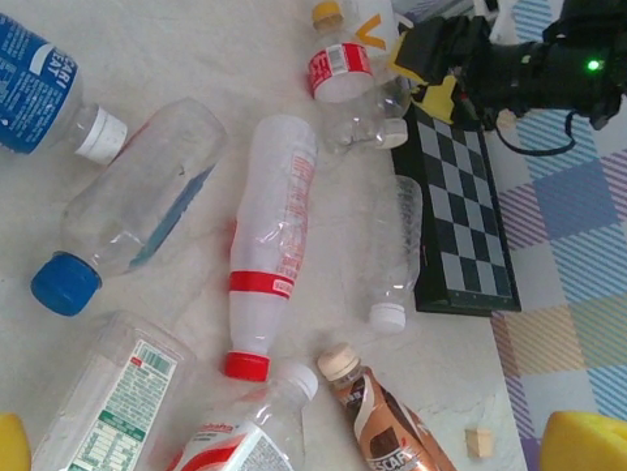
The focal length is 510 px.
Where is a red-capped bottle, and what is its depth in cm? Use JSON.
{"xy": [271, 239], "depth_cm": 37.2}
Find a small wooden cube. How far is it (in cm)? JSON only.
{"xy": [477, 442], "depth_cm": 55.8}
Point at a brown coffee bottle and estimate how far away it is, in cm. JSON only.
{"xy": [398, 448], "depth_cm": 40.8}
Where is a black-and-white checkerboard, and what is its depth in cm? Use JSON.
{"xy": [463, 226], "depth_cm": 60.7}
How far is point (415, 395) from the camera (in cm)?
52.0
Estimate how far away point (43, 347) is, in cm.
29.0
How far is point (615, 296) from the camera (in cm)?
64.8
